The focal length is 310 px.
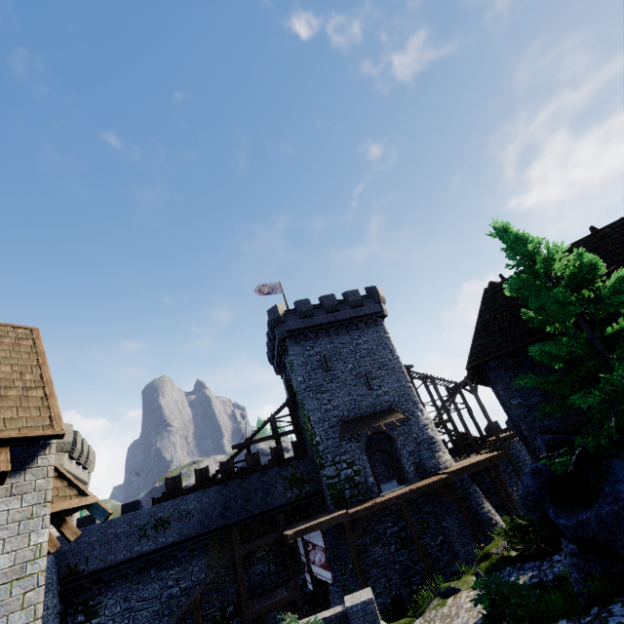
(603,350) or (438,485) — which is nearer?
(603,350)

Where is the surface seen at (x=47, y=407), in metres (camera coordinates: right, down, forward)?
(-4.93, 1.77, 5.81)

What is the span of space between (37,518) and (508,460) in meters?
33.4

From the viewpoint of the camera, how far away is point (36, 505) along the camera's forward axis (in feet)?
16.4

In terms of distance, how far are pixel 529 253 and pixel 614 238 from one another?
5.26 meters

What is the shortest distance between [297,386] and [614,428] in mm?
20639

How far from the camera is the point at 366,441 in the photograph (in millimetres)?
25547

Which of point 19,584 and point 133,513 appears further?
point 133,513

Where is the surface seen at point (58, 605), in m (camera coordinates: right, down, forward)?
(-14.65, 16.96, 18.00)

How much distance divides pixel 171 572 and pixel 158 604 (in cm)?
162

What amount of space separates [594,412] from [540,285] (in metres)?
4.30

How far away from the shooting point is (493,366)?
12.2m

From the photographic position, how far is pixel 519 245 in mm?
9930

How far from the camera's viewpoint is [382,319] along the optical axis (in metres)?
30.8

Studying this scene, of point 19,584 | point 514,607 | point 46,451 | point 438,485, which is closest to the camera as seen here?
point 19,584

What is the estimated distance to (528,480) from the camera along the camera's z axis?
836cm

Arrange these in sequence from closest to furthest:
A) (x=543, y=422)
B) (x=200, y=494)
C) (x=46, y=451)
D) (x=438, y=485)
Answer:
(x=46, y=451), (x=543, y=422), (x=438, y=485), (x=200, y=494)

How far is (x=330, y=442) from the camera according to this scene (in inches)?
960

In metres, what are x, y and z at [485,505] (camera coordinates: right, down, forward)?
(12.48, 13.96, 22.50)

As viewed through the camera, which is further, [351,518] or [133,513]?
[133,513]

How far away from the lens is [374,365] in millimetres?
28141

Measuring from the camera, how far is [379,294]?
101ft

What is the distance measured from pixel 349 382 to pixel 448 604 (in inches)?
605
